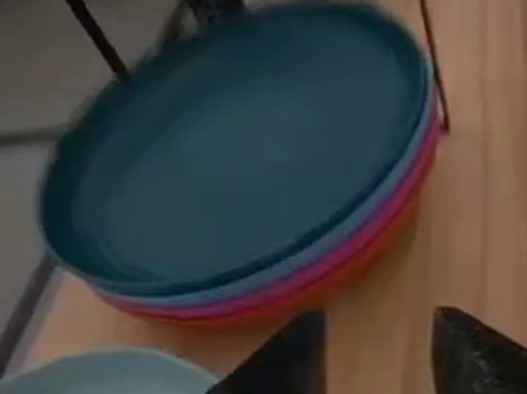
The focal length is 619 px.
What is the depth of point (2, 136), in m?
2.153
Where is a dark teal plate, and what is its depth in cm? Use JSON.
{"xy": [237, 143], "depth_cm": 32.0}
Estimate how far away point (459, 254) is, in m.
0.316
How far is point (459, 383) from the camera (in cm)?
9.1
